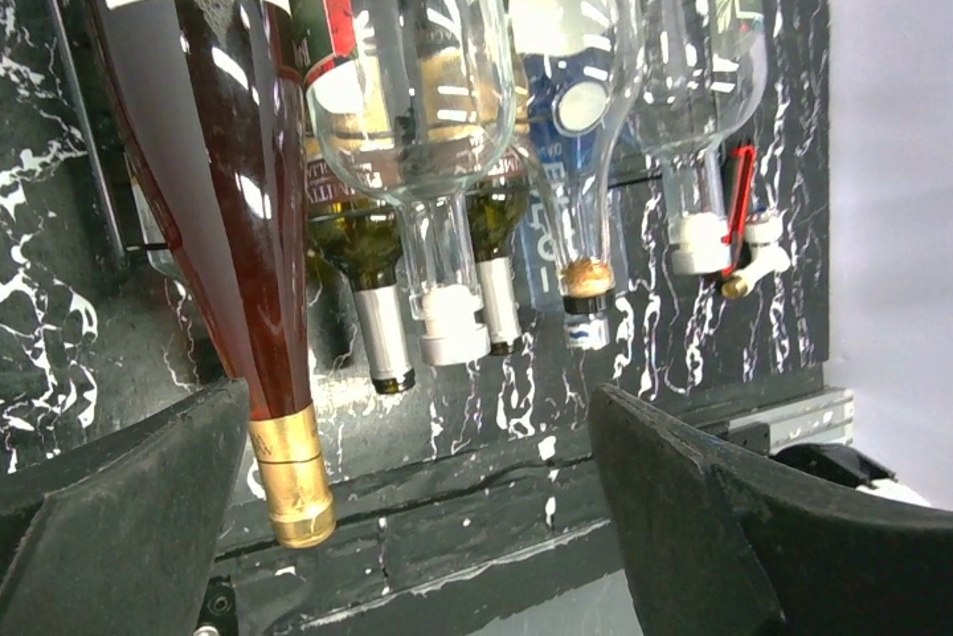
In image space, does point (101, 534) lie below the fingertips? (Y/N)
Y.
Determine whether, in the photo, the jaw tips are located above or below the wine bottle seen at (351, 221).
Below.
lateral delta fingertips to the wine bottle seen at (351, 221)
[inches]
Left by 1.6 inches.
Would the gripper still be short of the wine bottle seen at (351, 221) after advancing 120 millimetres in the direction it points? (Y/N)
Y.
